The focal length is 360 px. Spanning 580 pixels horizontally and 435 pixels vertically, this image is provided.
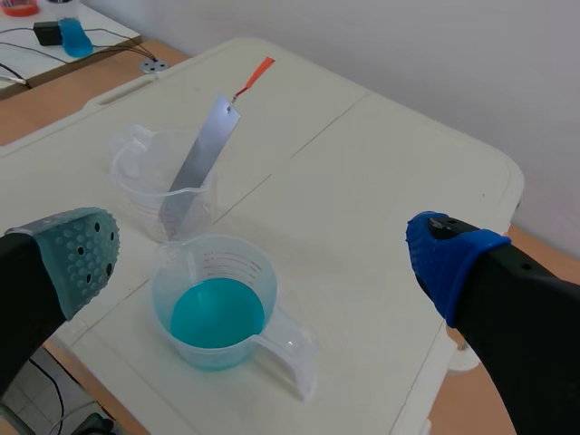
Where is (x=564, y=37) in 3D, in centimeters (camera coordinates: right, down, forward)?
(39.0, -25.8, 50.7)

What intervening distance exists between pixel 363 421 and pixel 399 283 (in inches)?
5.62

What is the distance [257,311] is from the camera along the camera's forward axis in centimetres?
30.2

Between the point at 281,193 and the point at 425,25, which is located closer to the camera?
the point at 281,193

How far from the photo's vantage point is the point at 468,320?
89 mm

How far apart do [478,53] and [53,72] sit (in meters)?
0.978

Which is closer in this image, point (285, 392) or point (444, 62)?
point (285, 392)

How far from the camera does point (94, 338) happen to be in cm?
30.4

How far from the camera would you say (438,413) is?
0.435m

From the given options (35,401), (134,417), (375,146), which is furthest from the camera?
(35,401)

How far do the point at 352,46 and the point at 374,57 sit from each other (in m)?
0.053

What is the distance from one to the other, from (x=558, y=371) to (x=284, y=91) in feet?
1.852

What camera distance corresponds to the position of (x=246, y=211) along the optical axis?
413mm

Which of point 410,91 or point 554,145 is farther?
point 410,91

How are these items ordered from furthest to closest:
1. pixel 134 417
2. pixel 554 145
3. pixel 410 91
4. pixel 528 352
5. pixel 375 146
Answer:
pixel 410 91
pixel 554 145
pixel 375 146
pixel 134 417
pixel 528 352

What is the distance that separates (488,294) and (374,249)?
1.068ft

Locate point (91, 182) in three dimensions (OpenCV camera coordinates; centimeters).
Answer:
(-23.9, -3.9, 41.2)

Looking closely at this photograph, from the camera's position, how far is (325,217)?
423 mm

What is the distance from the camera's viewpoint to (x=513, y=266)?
7.6 cm

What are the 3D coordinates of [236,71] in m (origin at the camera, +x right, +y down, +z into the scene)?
(-0.099, -0.243, 0.594)

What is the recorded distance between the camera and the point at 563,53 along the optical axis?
1.701 ft

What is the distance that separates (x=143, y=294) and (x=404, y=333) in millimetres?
254

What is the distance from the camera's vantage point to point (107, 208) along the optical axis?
15.41 inches
